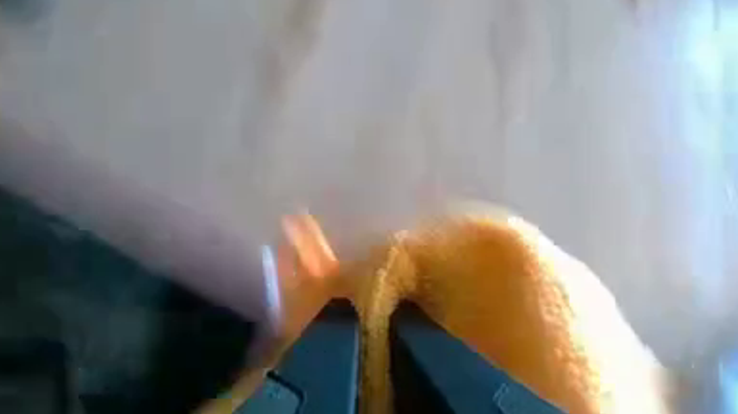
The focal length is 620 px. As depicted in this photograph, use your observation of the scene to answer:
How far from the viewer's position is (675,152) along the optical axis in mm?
253

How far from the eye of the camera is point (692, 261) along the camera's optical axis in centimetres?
23.2

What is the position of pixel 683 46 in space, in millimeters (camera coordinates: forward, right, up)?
(284, 137, 70)

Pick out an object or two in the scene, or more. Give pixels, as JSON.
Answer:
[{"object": "microfiber cloth", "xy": [516, 328]}]

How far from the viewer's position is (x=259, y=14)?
0.686 feet

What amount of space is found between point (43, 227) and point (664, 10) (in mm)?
272

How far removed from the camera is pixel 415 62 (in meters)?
0.224

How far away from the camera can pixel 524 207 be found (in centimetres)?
21.4

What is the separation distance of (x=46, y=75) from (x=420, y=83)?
0.120m

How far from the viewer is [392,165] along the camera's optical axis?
0.662ft

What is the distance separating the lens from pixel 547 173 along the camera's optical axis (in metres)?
0.224

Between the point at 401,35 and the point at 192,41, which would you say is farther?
the point at 401,35

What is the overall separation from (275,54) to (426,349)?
0.144m

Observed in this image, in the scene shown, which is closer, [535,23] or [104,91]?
[104,91]

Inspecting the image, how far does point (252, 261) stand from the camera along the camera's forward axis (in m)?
0.171

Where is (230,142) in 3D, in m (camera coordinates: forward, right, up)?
(0.184, -0.042, 0.019)

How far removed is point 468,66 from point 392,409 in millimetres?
168

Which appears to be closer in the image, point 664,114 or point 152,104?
point 152,104
